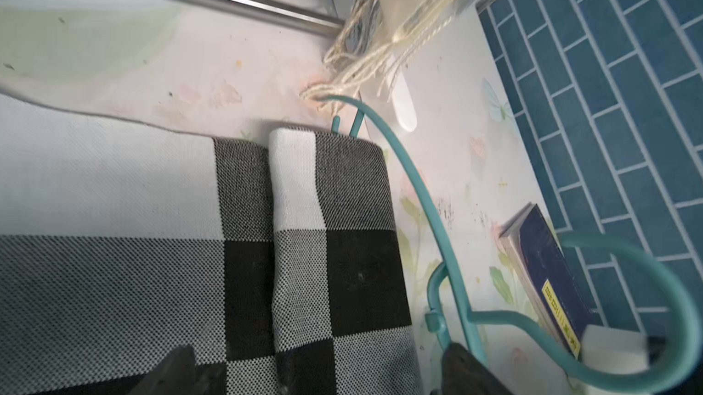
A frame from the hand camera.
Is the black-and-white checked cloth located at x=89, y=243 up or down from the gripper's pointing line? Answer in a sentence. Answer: In the gripper's own frame, the vertical direction toward the black-and-white checked cloth located at x=89, y=243 is down.
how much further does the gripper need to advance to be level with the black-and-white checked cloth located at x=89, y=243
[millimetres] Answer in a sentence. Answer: For the fingertips to be even with the black-and-white checked cloth, the arm must advance 80 mm.
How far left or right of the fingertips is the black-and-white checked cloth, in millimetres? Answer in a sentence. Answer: I need to move sideways to line up with the black-and-white checked cloth, and the move is 131 mm left.
